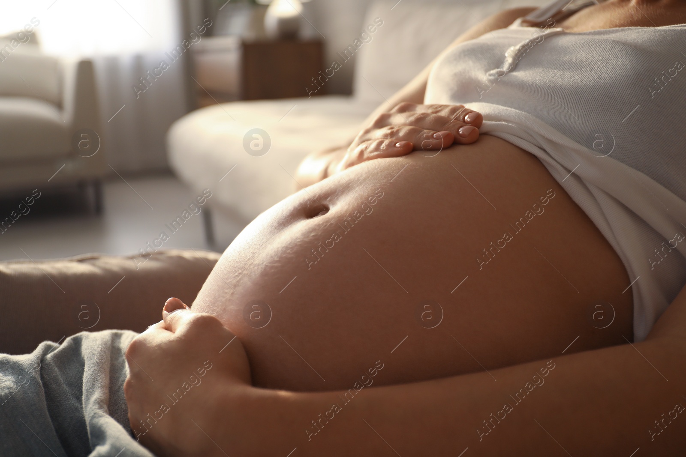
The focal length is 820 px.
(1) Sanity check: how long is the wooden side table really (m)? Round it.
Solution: The real-world length of the wooden side table comes to approximately 0.5 meters.
